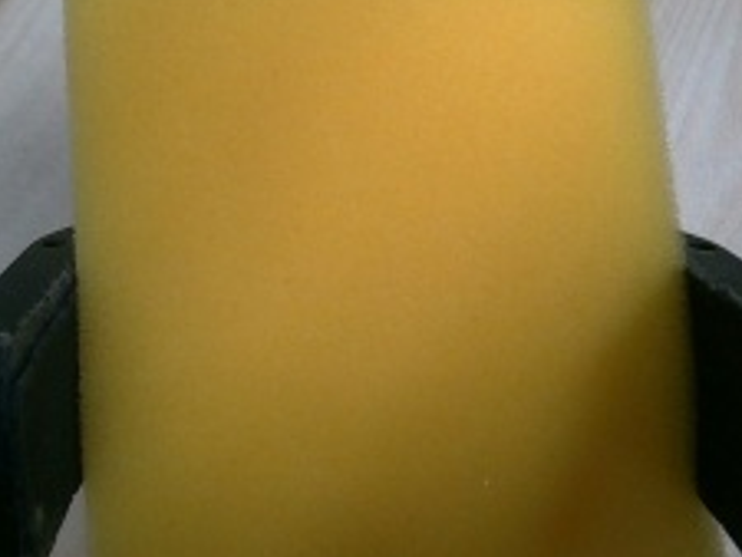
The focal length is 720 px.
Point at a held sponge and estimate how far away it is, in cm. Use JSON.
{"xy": [371, 268], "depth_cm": 7.2}
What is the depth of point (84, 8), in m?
0.07
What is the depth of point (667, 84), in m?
0.16
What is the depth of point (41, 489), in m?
0.07
